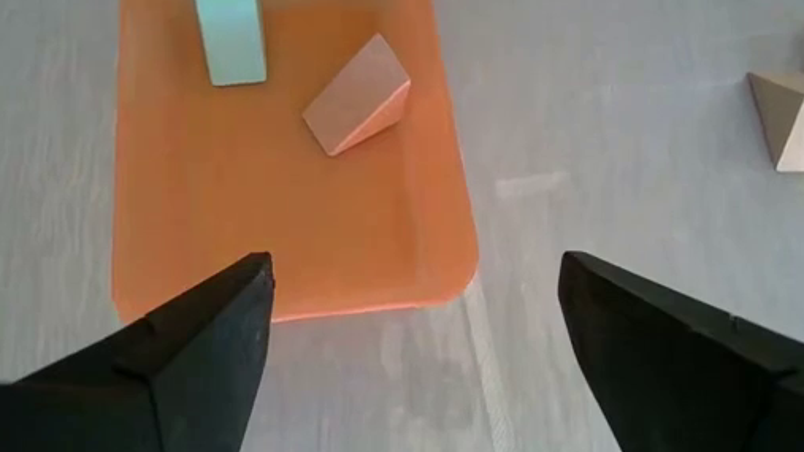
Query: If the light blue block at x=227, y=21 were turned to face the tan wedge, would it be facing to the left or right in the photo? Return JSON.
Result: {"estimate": "right"}
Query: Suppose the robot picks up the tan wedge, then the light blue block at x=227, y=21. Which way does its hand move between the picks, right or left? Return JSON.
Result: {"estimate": "left"}
